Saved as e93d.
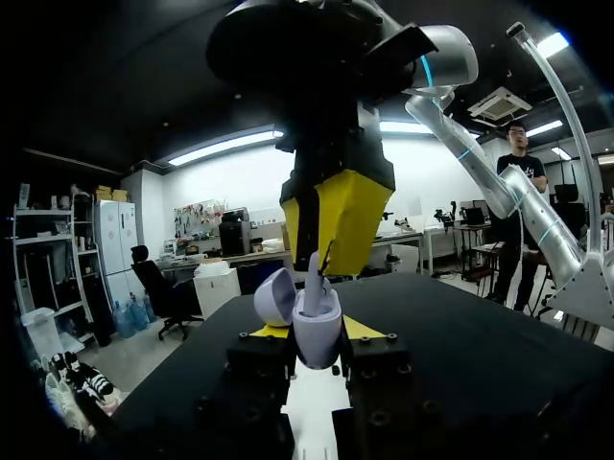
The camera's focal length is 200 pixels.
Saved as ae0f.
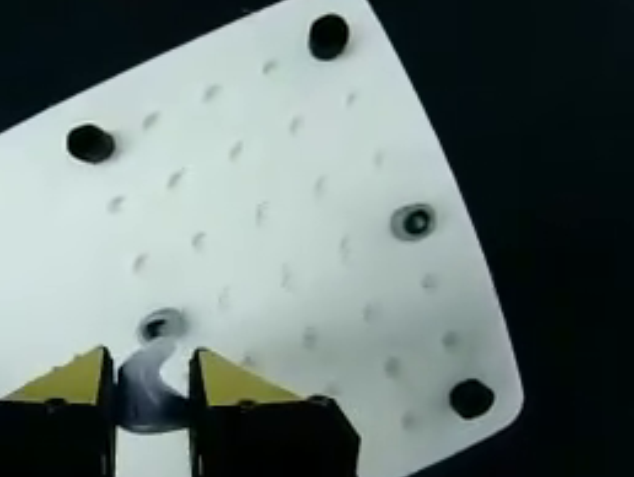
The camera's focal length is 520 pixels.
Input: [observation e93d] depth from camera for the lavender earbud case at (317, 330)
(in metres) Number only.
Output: 0.08
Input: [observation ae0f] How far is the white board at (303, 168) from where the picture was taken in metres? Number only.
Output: 0.16
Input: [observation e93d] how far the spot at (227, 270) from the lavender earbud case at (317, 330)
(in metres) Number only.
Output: 2.29
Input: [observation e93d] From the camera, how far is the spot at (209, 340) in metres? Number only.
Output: 0.36
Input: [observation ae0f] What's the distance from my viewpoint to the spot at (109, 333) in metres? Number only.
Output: 0.15
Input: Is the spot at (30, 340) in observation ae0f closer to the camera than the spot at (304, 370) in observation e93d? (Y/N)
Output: Y.
